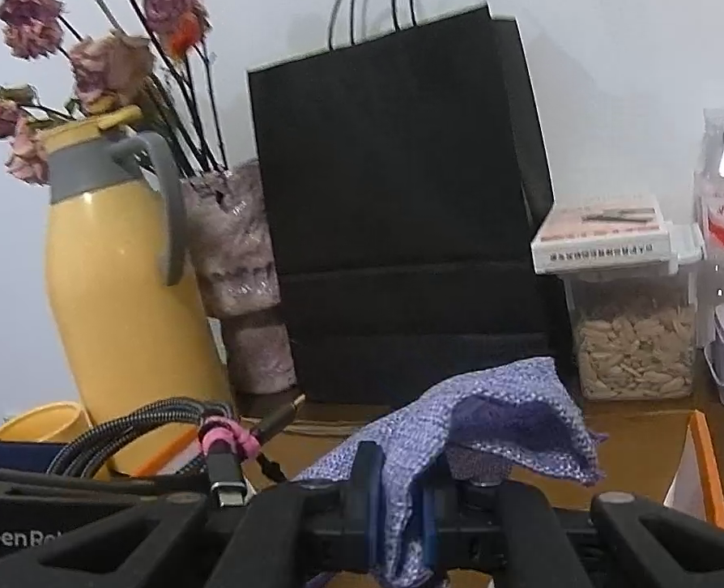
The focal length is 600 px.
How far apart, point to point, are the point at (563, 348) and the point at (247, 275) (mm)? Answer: 310 mm
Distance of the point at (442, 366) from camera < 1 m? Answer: yes
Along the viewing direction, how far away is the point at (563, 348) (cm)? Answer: 48.6 cm
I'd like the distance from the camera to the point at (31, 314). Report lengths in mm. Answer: 1021 mm
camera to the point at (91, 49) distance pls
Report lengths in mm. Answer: 483 mm
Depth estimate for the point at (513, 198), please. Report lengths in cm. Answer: 45.1 cm
